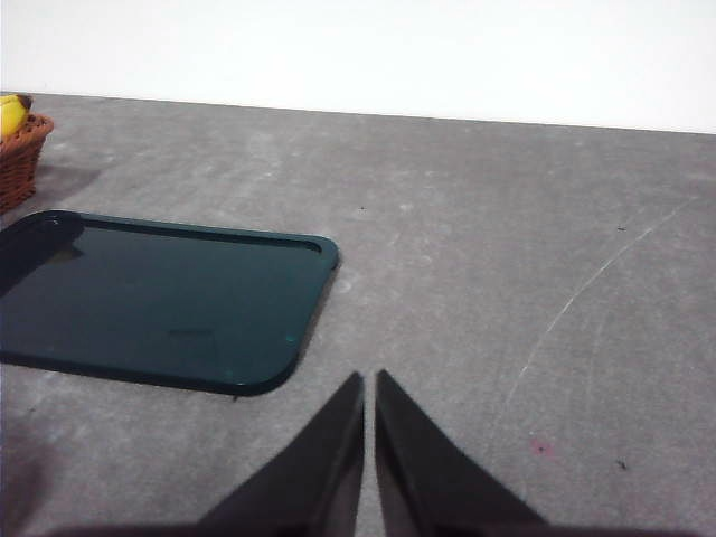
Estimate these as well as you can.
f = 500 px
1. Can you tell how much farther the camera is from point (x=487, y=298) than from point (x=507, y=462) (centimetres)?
11.0 cm
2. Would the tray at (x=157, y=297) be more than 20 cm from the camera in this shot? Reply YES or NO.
YES
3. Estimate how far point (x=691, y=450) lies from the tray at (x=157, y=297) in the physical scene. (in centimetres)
32.2 cm
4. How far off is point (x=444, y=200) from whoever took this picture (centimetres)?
47.7 cm
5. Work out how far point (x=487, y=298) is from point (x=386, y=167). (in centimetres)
24.2 cm
